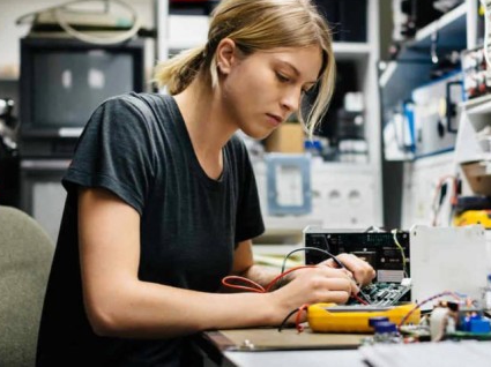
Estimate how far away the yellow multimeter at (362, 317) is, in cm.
127.0
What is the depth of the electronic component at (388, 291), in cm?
157.5
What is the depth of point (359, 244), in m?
1.745
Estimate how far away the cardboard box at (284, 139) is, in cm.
358.8
